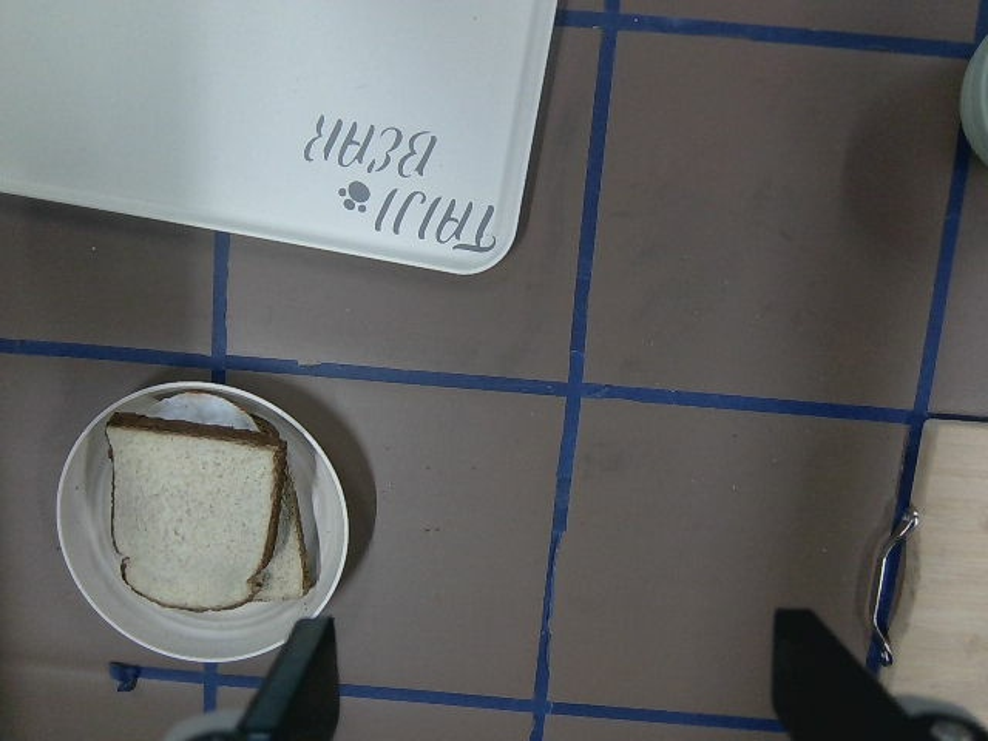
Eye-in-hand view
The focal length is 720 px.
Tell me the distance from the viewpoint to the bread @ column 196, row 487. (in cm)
46
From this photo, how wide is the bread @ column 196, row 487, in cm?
11
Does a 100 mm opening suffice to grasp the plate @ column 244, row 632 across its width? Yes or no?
no
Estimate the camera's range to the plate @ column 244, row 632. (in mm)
514
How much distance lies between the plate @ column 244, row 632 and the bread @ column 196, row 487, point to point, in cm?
12
